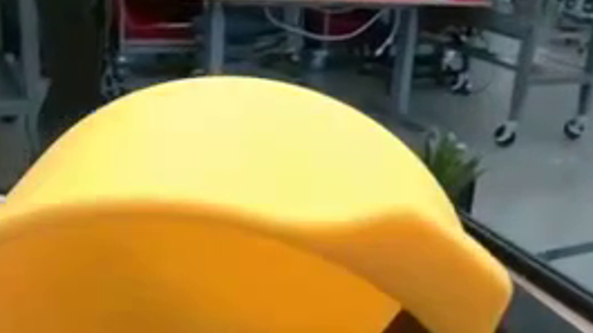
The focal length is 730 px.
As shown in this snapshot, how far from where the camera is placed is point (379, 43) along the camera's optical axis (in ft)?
13.828

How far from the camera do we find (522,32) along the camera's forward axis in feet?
12.349

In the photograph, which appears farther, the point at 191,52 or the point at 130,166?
the point at 191,52

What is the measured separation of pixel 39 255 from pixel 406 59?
3.962 meters

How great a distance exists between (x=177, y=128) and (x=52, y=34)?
1.703 feet

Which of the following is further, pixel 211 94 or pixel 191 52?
pixel 191 52

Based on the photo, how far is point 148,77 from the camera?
4334mm

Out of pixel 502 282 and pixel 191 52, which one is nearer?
pixel 502 282

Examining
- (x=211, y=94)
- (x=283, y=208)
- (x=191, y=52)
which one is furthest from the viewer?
(x=191, y=52)

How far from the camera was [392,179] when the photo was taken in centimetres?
8.9

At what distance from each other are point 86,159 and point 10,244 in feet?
0.058

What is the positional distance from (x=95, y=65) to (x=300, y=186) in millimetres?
546

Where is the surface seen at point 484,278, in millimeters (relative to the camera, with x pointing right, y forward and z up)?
(21, 80, -13)

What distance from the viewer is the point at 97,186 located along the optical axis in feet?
0.276

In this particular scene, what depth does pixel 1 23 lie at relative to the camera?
3.253m

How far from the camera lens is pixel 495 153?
362.1 centimetres

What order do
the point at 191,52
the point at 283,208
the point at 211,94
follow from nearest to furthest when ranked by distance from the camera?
the point at 283,208, the point at 211,94, the point at 191,52

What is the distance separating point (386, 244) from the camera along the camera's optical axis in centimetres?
7.7

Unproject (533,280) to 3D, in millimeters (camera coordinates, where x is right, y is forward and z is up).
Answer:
(236, 694, -113)

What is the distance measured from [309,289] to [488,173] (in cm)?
338.3

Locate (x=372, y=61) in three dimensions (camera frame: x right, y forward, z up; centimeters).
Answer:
(46.9, 435.5, 63.2)

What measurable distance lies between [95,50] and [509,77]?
15.026 ft

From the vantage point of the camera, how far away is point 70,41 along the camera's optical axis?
580 millimetres
